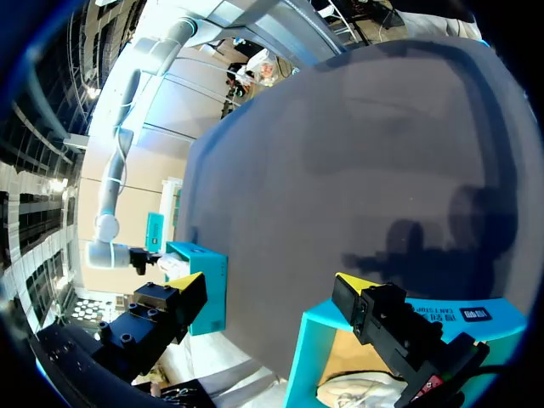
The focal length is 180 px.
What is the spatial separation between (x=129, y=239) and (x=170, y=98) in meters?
1.980

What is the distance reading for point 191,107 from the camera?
6.855ft

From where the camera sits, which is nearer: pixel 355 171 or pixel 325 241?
pixel 355 171

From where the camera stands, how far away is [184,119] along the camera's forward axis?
204.7cm

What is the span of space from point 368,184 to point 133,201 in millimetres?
2437

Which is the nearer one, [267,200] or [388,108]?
[388,108]

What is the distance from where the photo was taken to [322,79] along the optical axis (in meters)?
0.411

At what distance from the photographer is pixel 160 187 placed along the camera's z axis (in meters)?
2.024

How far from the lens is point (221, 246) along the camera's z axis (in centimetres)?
63.3

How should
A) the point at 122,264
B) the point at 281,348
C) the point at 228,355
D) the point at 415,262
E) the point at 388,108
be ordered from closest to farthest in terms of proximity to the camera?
the point at 415,262, the point at 388,108, the point at 281,348, the point at 122,264, the point at 228,355

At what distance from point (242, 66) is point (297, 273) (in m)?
2.934

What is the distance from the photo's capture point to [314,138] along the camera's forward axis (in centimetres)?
41.2

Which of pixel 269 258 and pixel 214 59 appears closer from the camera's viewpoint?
pixel 269 258

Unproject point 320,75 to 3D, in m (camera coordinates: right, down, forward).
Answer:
(0.152, -0.401, 0.417)

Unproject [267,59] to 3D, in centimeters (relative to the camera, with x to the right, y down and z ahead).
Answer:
(-3.9, -192.5, 172.9)

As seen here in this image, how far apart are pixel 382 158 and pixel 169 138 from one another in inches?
94.22

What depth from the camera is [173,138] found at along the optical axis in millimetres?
1985

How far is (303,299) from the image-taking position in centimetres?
36.6

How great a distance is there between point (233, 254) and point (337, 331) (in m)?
0.399

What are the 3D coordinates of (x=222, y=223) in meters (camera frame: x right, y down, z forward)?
(-0.178, 0.058, 0.649)

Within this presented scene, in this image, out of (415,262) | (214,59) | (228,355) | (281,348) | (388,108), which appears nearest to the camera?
(415,262)

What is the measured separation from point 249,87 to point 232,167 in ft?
7.539

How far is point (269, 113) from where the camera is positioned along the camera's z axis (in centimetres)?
55.3
